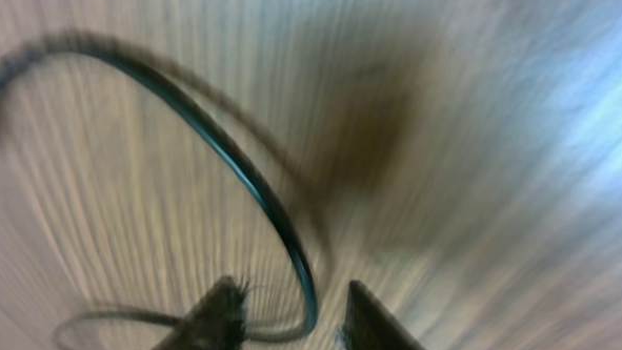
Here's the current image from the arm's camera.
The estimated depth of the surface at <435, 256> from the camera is ten centimetres.
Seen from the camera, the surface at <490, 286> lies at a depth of eleven centimetres.
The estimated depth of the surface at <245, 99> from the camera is nine centimetres.
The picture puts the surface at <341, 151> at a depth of nine centimetres.
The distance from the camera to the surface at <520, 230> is nine centimetres.
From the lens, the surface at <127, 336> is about twenty-three centimetres away.
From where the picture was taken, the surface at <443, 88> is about seven centimetres away.
